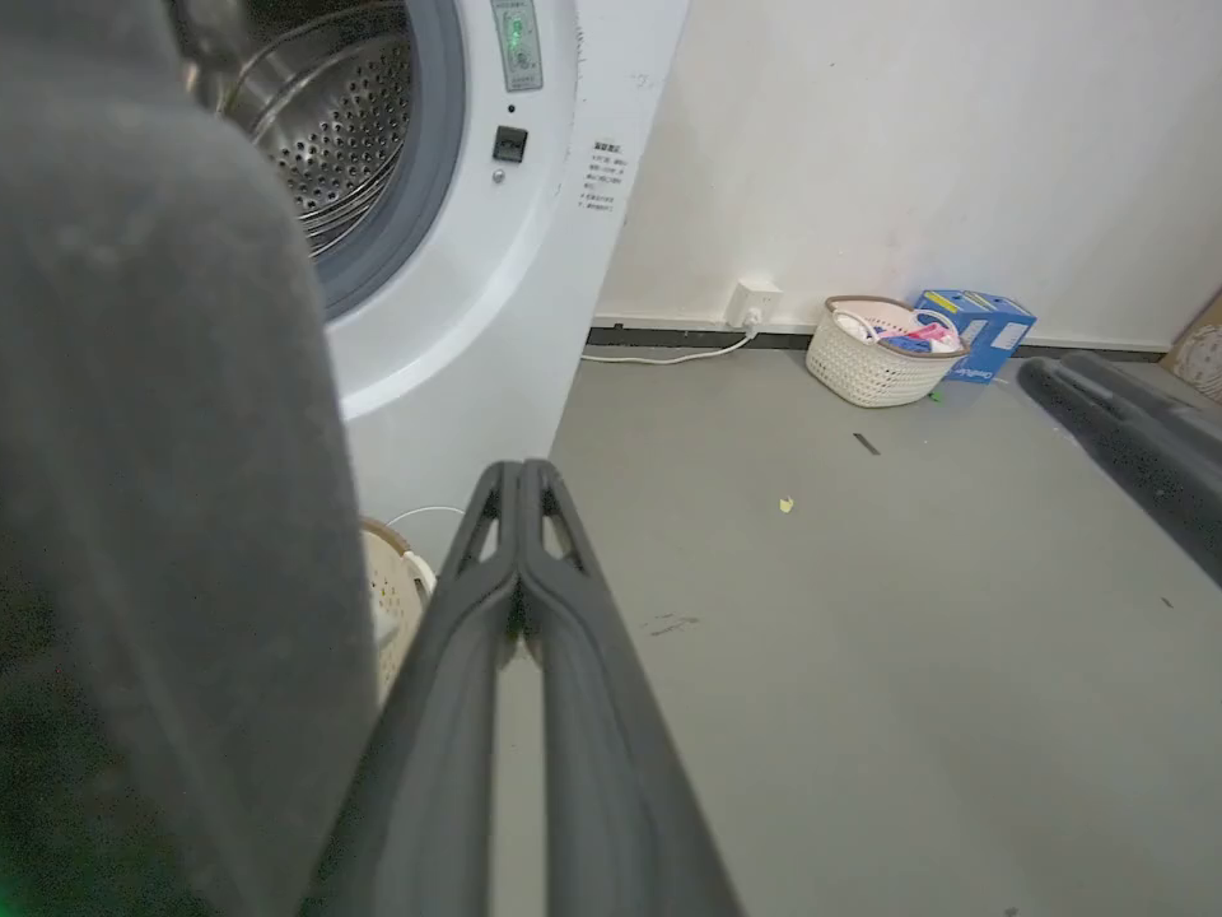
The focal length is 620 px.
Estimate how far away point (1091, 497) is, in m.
1.222
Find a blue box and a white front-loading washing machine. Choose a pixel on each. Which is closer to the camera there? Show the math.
Blue box: at (992, 322), depth ≈ 142.1 cm
White front-loading washing machine: at (448, 116), depth ≈ 40.2 cm
Depths: 40.2 < 142.1
Closer: white front-loading washing machine
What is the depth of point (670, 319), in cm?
127.4
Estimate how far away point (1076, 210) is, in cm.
139.7
